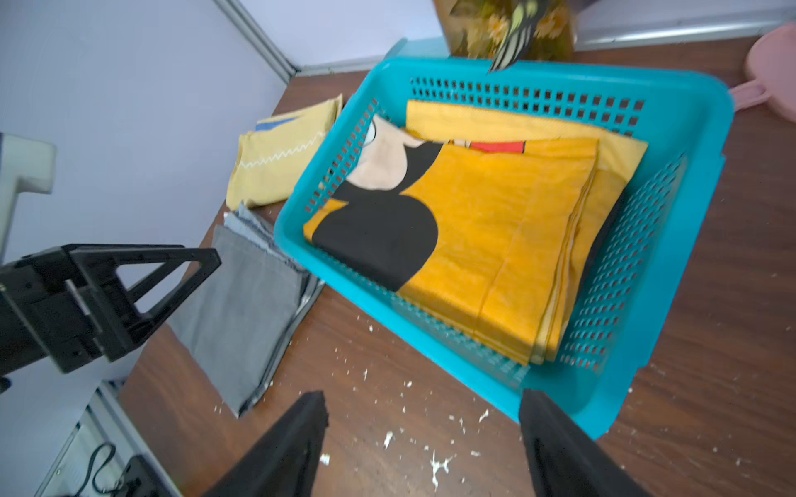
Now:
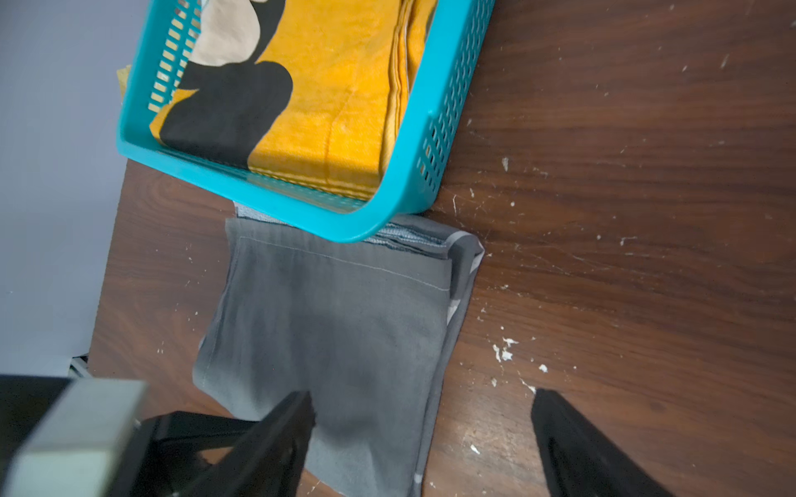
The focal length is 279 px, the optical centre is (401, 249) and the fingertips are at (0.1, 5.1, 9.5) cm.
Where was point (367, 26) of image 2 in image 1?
[519, 210]
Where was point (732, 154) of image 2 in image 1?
out of view
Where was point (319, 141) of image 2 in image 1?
[476, 300]
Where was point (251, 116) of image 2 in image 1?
[401, 246]
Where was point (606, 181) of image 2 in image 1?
[720, 399]
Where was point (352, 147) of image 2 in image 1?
[509, 316]
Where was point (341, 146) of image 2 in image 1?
[497, 311]
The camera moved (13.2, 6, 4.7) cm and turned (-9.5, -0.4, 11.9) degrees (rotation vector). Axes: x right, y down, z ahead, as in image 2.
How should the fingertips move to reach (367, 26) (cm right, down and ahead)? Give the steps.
Match in image 1: (519, 210)
Lens distortion: small
Without the rotation = (519, 210) rotated by (9.5, 0.4, -11.9) degrees = (511, 136)
Disparity in x = 511 - 367 = 144 px
Pixels from centre = 511 - 401 = 110 px
Depth = (focal length * move right - pixels from centre * move ahead) / disparity = (279 * 13.2 - 110 * 4.7) / 144 = (3682.8 - 517) / 144 = 3165.8 / 144 = 22.0 cm
Right of the camera ≈ -2.7 cm
Down from the camera ≈ -16.4 cm
Offset = (right, down, depth) - fingertips = (-2.7, -16.4, 22.0) - (0.1, 5.1, 9.5) = (-2.8, -21.5, 12.5) cm
Between the fingers? no
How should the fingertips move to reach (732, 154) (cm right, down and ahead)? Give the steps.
Match in image 1: out of view, so can't triangulate
Estimated depth ≈ 15.3 cm
Right of the camera ≈ 18.2 cm
Down from the camera ≈ -4.9 cm
Offset = (right, down, depth) - fingertips = (18.2, -4.9, 15.3) - (0.1, 5.1, 9.5) = (18.1, -10.0, 5.8) cm
Between the fingers? no
